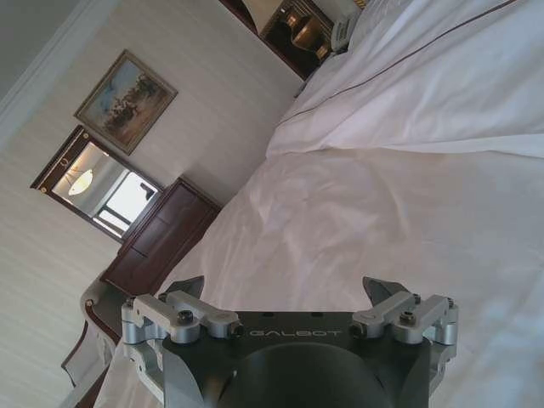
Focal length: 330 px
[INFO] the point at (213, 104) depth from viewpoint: 3.315 metres
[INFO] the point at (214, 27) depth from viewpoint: 3.210 metres
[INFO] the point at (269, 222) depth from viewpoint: 0.807 metres
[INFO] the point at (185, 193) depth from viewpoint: 2.940 metres
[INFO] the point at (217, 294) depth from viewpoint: 0.809 metres
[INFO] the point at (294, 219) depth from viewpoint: 0.706 metres
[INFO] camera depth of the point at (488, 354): 0.241 metres
